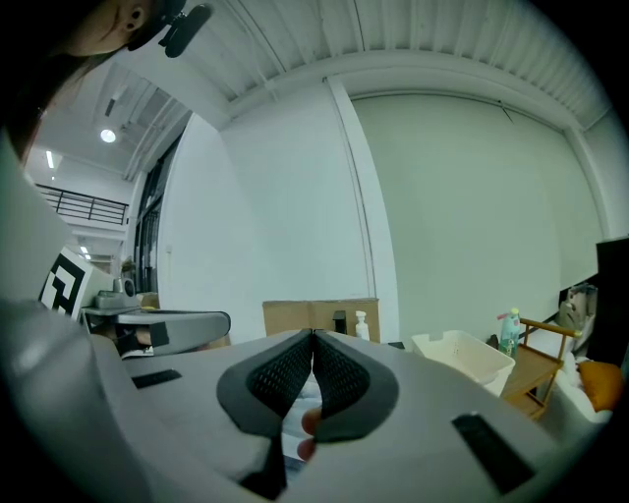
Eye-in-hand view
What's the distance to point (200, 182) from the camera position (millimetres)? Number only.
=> 1150
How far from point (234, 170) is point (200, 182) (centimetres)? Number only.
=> 49.2
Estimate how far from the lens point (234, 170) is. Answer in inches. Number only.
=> 39.5
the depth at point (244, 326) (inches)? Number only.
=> 32.8
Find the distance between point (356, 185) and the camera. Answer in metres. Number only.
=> 0.705
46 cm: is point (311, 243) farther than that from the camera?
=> Yes.
